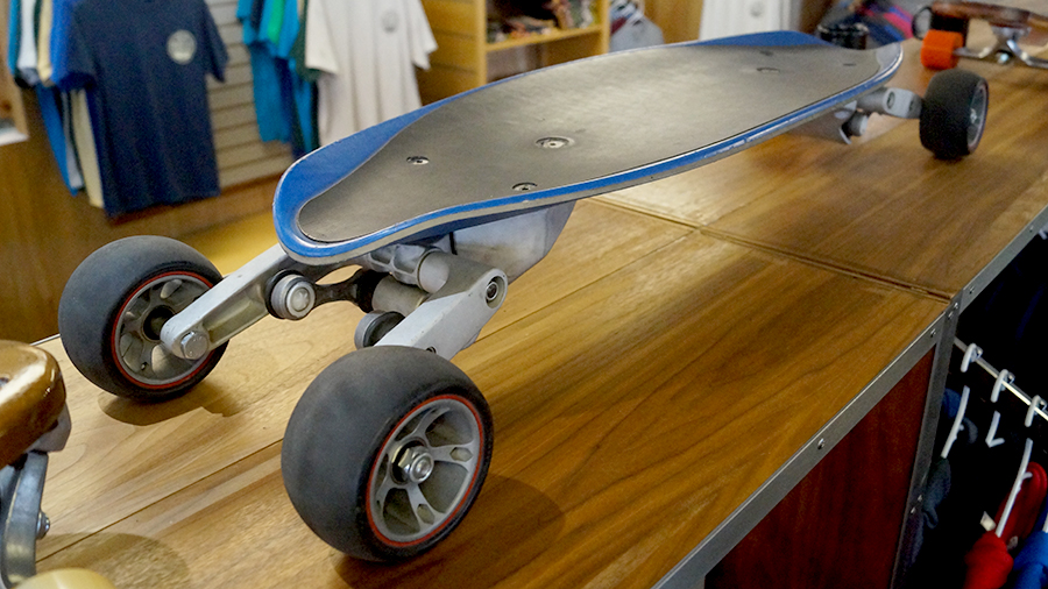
[INFO] the wooden skateboard deck near (x=563, y=140) distance to camera: 0.965 m
[INFO] farther one between the surface at (x=833, y=492) and the surface at (x=720, y=445): the surface at (x=833, y=492)
[INFO] 3D distance between the wooden skateboard deck near (x=563, y=140) and the skateboard near (x=457, y=249): 0.138 m
[INFO] 3D dist the surface at (x=790, y=434) to the surface at (x=833, y=492): 0.232 m
[INFO] camera range to the skateboard near (x=457, y=249): 0.891 m
[INFO] Euclidean the surface at (x=720, y=445)–the surface at (x=569, y=257): 0.309 m
[INFO] more remote of the surface at (x=790, y=434) and the surface at (x=569, y=257): the surface at (x=569, y=257)
